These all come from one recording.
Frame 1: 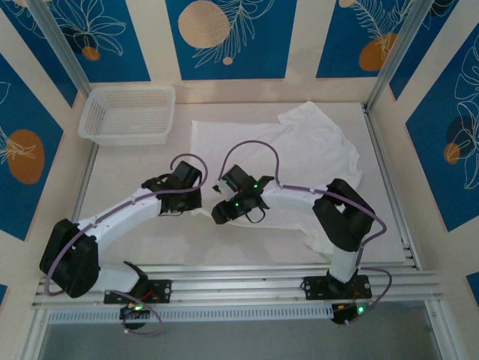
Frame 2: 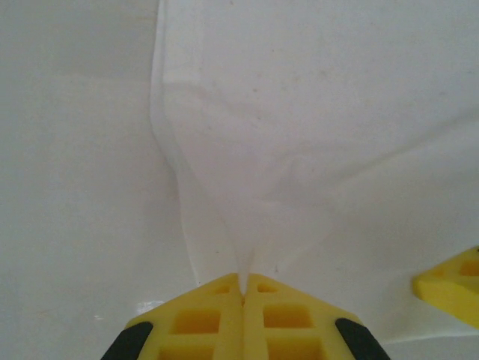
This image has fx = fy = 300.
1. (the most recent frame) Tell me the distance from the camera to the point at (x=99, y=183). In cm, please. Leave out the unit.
15.4
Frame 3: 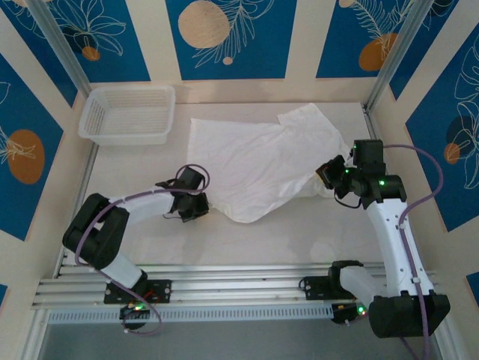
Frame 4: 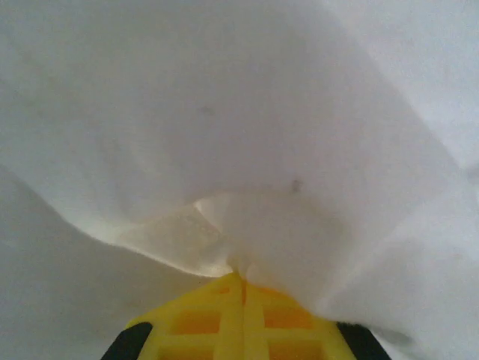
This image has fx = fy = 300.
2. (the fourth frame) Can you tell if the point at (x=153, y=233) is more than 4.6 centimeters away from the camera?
yes
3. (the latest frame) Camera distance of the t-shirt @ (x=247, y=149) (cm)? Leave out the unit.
7.7
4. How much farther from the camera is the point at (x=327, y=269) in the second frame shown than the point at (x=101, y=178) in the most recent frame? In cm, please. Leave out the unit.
11.0
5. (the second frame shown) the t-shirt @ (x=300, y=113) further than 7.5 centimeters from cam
yes
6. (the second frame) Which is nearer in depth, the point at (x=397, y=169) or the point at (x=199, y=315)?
point at (x=199, y=315)
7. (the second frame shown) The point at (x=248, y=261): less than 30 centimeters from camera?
yes
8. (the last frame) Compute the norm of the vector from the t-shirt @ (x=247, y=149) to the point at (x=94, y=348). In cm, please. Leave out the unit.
6.9
